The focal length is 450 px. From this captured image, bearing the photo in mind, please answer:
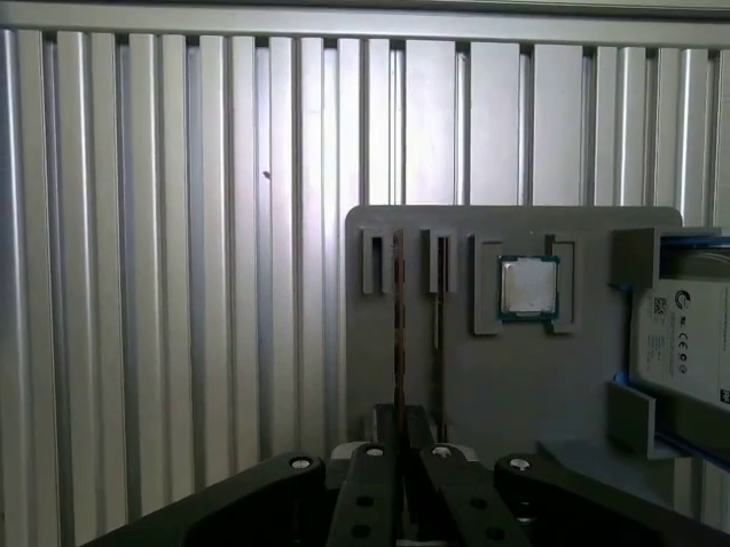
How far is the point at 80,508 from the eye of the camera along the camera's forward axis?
0.268 m

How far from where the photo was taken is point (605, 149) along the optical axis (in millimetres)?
277

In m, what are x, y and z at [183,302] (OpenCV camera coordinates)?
(-0.107, 0.017, 0.266)

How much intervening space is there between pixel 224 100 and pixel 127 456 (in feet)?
0.720

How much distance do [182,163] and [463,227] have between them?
16.7cm

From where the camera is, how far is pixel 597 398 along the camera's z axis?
0.274 m

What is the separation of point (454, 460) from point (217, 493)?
5.5 cm

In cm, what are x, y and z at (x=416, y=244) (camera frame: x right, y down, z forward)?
(3.0, -1.7, 26.2)

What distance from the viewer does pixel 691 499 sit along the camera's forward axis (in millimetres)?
290

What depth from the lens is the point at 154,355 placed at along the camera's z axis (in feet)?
0.874

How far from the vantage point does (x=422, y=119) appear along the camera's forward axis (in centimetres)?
27.0

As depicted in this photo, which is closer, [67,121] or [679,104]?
[67,121]

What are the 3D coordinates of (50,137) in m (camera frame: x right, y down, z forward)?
(-0.180, -0.078, 0.258)

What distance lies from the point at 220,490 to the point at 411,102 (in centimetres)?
23.6

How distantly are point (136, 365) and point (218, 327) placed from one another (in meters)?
0.053

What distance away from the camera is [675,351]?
23.3 centimetres

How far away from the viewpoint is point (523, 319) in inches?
10.47

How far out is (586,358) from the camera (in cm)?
27.2

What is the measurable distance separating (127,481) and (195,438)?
4.8 centimetres
